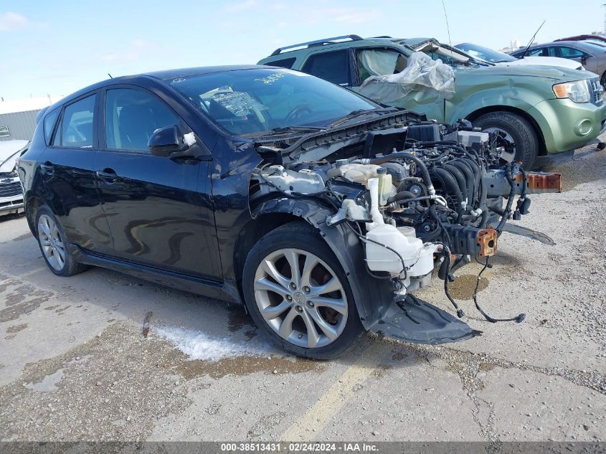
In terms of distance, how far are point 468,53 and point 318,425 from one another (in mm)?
6999

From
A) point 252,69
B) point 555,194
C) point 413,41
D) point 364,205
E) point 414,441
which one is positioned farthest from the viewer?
point 413,41

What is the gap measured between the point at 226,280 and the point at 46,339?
5.46 ft

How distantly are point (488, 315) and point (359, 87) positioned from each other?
4630 millimetres

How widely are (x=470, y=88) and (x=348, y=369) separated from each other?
470cm

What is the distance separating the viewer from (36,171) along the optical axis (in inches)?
199

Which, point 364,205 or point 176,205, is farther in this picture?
point 176,205

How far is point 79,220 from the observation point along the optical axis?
460cm

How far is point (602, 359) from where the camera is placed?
8.93ft

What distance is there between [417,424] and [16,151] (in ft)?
31.9

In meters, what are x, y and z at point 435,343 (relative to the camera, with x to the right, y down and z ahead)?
(0.72, 0.63, 2.68)

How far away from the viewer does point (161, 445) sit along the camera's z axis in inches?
100

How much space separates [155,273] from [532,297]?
9.33 ft

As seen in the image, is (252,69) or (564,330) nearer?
(564,330)

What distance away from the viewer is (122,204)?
3.95 m

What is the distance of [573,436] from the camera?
2227 mm

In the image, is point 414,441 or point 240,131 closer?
point 414,441

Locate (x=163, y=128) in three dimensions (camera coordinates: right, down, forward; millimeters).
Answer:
(-964, -685, 3436)

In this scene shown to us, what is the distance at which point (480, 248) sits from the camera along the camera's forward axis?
9.00ft

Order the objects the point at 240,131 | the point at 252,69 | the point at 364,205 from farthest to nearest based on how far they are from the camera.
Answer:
the point at 252,69, the point at 240,131, the point at 364,205

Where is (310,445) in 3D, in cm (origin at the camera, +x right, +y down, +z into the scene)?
(4, 106, 241)

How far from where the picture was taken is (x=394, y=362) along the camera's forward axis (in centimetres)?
295

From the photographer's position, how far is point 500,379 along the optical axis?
2676 mm
